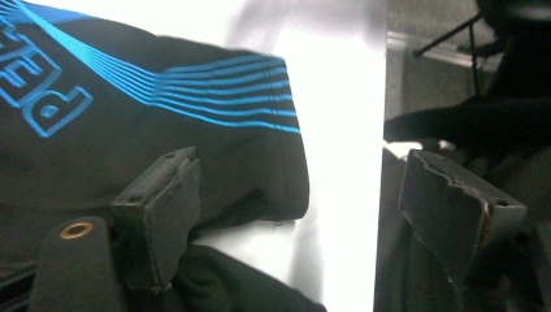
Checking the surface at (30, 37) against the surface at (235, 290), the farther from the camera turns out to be the surface at (30, 37).
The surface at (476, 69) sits 100.5cm from the camera.
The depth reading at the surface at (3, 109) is 18.6cm.
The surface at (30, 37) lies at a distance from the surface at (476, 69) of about 122.5cm.
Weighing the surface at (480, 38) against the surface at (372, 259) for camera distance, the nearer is the surface at (372, 259).
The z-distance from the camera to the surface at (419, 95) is 96.5cm.
